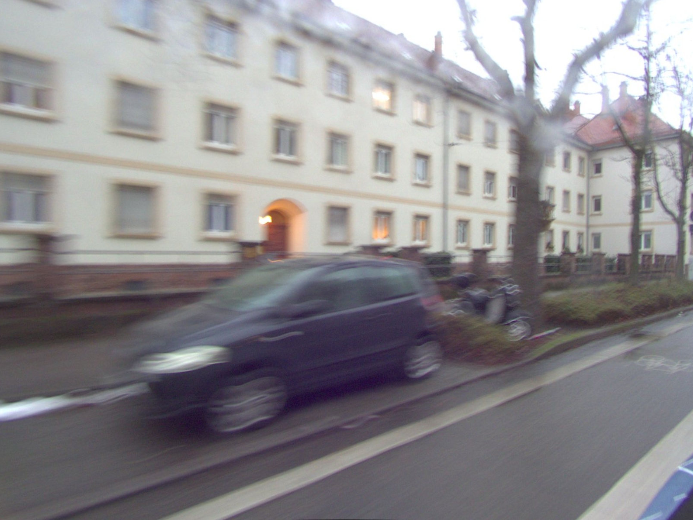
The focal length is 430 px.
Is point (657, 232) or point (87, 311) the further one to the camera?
point (657, 232)

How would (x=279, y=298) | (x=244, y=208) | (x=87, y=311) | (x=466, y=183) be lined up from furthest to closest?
1. (x=466, y=183)
2. (x=244, y=208)
3. (x=87, y=311)
4. (x=279, y=298)

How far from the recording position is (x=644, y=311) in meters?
10.8

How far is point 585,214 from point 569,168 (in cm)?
439

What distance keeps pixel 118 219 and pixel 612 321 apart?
13.5m

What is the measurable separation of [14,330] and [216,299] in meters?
3.97

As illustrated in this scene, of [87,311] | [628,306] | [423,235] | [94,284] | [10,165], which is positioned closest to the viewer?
[87,311]

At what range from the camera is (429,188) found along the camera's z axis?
871 inches

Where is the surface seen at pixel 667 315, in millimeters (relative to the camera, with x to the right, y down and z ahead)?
(8434, 1397, 11295)

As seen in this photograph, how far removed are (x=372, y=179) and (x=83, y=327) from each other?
47.1 ft

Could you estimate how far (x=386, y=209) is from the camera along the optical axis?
20.1 meters

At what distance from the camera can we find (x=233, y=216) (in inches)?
607

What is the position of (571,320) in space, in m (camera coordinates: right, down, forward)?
(5.01, 1.30, 9.60)

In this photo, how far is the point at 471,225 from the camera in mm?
24571

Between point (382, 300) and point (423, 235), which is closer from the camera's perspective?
point (382, 300)

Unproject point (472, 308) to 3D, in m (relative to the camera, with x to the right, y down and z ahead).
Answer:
(2.37, 0.87, 8.12)

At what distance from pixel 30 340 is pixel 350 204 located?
44.4 ft

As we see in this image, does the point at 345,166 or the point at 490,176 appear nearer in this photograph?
the point at 345,166

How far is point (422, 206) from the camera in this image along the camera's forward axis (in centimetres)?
2174

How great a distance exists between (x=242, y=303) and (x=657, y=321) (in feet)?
34.2

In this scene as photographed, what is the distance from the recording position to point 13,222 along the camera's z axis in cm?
1144

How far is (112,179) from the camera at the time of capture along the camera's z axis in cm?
1272

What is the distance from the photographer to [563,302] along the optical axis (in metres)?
9.26
